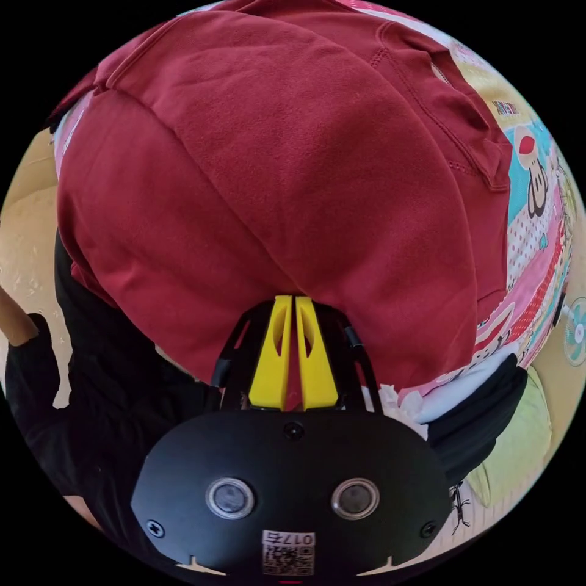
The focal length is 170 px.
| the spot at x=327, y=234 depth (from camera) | 9.0 centimetres |
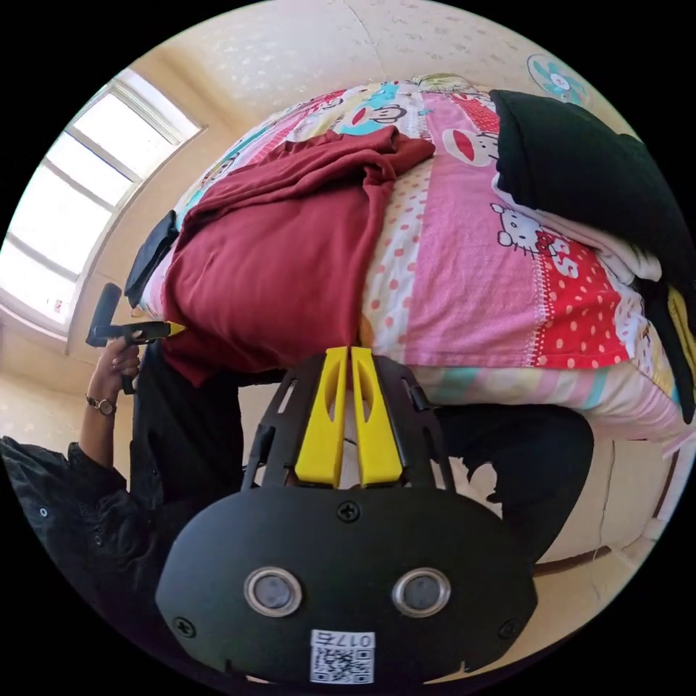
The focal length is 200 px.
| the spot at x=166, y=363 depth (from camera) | 31.6 centimetres |
